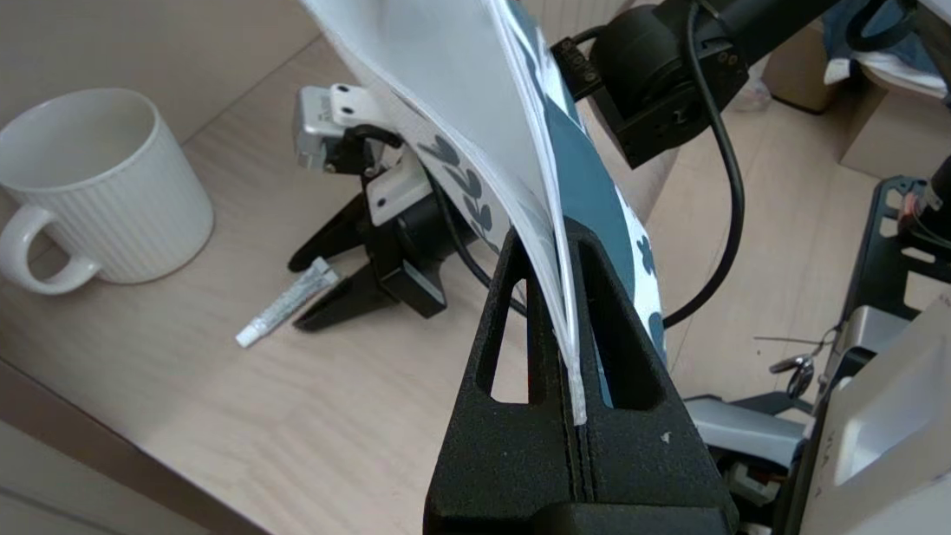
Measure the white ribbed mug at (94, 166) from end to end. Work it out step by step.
Actual size ~ 12.8 cm
Edge pixels: (84, 90), (111, 282)
Size in pixels = sqrt((111 - 84)**2 + (282 - 90)**2) = 194 px
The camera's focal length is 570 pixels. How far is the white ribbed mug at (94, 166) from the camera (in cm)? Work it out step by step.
Distance from the camera = focal length * actual size / size in pixels = 570 * 12.8 / 194 = 37.6 cm
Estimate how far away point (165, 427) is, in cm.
32.5
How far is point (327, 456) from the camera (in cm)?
31.5
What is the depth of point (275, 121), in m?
0.476
